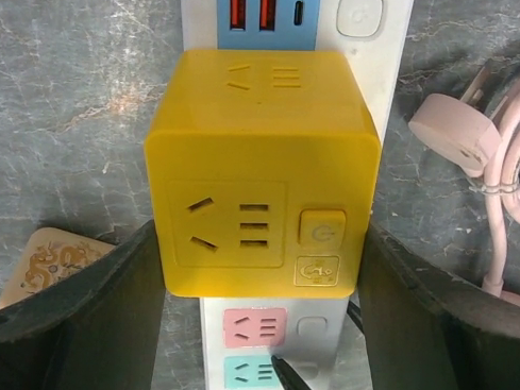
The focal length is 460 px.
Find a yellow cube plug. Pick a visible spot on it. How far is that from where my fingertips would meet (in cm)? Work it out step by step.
Where the fingertips would meet: at (261, 228), depth: about 14.9 cm
Yellow cube plug: at (262, 142), depth: about 11.2 cm
Forward = object depth - fingertip depth = 11.2 - 14.9 = -3.7 cm
Right of the fingertips: about 0.1 cm
Down from the fingertips: about -2.5 cm
Straight-line distance = sqrt(forward^2 + right^2 + down^2) = sqrt((-3.7)^2 + 0.1^2 + (-2.5)^2) = 4.5 cm
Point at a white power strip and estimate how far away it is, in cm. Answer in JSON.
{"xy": [255, 328], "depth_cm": 23.0}
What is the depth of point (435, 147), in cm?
20.3
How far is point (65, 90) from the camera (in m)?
0.195
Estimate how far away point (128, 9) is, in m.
0.177
